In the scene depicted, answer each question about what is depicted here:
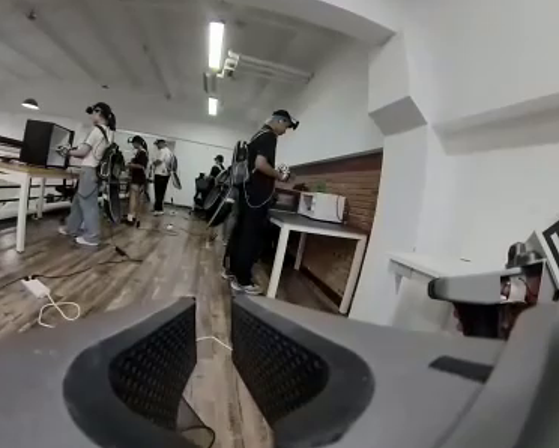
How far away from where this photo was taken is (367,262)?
5.697ft

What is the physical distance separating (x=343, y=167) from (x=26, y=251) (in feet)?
10.732

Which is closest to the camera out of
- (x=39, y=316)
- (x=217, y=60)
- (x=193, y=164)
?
(x=39, y=316)

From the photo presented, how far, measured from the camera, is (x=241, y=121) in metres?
5.369

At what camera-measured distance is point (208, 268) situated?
7.984 ft

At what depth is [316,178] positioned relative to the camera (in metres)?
3.043

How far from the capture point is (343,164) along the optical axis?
2.485 meters

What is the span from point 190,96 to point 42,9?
383.3 cm

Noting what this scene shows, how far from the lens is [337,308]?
86.24 inches

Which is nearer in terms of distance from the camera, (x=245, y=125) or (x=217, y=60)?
(x=217, y=60)

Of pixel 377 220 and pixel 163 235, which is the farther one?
pixel 163 235

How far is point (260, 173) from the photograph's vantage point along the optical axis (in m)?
1.953

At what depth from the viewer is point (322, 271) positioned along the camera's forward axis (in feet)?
8.645

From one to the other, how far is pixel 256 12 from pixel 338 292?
10.827 feet

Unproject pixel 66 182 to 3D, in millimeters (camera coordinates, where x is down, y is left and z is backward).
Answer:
(-510, 3126, -2379)

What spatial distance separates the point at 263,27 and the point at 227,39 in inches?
24.85

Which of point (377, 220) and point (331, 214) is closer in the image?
point (377, 220)

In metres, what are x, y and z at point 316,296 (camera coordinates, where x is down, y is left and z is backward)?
(0.733, -0.382, -2.366)

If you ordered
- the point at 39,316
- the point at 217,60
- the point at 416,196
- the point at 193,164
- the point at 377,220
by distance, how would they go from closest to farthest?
the point at 39,316, the point at 416,196, the point at 377,220, the point at 217,60, the point at 193,164

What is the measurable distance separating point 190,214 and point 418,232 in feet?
17.334

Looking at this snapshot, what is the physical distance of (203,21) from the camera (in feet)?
7.601

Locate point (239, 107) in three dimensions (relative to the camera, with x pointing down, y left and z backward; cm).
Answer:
(-299.1, 91.6, -528.8)

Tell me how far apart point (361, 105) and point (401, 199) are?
1095mm
